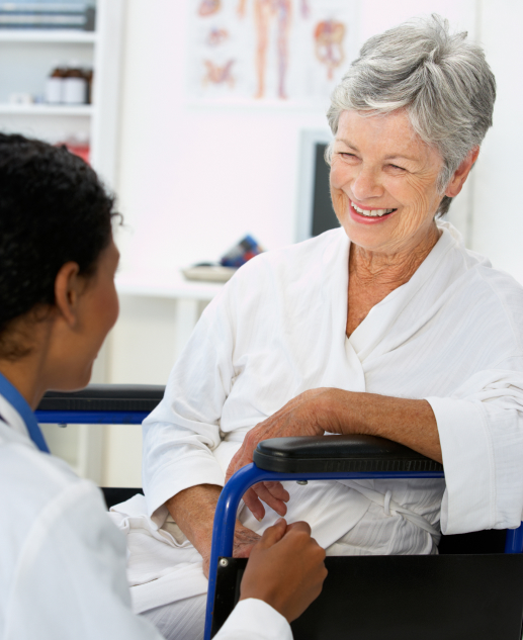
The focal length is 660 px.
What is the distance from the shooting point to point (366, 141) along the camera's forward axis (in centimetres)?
125

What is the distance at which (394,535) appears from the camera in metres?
1.16

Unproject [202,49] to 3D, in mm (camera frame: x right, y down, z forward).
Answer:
(-300, -1386, 3377)

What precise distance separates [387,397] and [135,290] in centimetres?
187

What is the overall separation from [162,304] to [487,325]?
7.54 ft

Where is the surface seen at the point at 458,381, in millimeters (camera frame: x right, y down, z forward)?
(367, 115, 1229)

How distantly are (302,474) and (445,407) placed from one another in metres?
0.28

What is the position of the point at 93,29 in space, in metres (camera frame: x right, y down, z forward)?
(-0.83, -1.44, 3.28)

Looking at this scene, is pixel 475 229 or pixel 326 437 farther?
pixel 475 229

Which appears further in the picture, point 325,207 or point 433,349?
point 325,207

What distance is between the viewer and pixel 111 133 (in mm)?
3342

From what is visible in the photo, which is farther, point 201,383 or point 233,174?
point 233,174

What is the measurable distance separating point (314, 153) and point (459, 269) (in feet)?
5.96

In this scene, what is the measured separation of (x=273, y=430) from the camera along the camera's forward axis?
1117 mm

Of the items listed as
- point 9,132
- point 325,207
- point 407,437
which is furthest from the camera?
point 325,207

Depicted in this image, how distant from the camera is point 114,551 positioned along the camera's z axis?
588 mm

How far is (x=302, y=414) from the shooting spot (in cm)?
109

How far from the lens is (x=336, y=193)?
135 centimetres

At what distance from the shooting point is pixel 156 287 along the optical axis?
2.78 meters

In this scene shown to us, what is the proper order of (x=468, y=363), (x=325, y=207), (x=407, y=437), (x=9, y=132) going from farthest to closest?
1. (x=325, y=207)
2. (x=468, y=363)
3. (x=407, y=437)
4. (x=9, y=132)

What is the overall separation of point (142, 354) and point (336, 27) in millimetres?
1899

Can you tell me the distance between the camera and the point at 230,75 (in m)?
3.37

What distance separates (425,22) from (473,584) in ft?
3.40
